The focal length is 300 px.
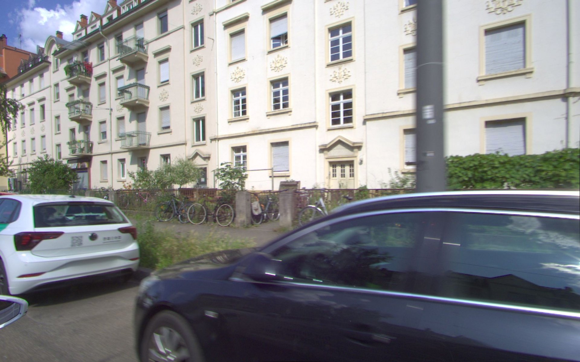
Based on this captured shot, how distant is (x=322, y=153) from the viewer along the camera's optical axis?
14499mm

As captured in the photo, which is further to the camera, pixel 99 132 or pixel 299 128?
pixel 99 132

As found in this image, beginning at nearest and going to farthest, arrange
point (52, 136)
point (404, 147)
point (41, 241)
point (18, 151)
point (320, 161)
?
1. point (41, 241)
2. point (404, 147)
3. point (320, 161)
4. point (52, 136)
5. point (18, 151)

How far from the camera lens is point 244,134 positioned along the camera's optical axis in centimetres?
1694

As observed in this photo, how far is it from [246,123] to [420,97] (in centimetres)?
1445

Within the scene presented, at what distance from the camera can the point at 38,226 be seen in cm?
383

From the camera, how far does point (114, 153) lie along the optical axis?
80.7 feet

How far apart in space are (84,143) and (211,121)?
16744 millimetres

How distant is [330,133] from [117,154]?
19049mm

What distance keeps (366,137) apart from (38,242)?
11967 mm

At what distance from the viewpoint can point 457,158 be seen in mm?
9760

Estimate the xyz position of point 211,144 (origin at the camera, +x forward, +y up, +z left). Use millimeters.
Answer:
(18588, 2502, 4932)

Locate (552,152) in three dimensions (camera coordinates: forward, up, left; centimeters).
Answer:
(858, 96, -757)

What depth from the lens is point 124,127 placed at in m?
24.0

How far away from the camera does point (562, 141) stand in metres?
9.75

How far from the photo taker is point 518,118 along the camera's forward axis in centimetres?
1033

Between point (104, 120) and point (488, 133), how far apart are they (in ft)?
90.4

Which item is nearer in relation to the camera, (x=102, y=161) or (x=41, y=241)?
(x=41, y=241)

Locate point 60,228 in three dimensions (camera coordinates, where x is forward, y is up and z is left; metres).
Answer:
(3.97, -0.54, 3.08)

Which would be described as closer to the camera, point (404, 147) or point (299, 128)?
point (404, 147)

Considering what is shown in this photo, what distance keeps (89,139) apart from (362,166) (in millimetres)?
26372

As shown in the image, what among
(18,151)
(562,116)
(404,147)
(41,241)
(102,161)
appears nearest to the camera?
(41,241)

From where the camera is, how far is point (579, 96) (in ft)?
31.2
